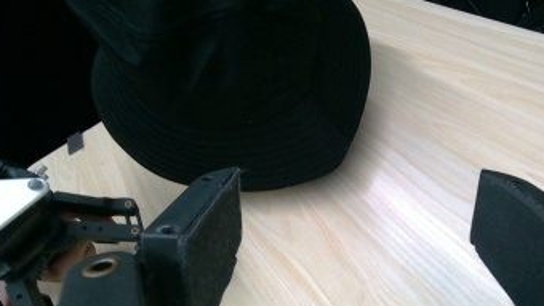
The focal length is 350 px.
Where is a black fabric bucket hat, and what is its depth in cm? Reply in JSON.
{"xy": [224, 74], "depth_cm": 22.9}
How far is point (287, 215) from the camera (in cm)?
32.7
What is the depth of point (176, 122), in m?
0.276
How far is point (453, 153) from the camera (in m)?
0.314
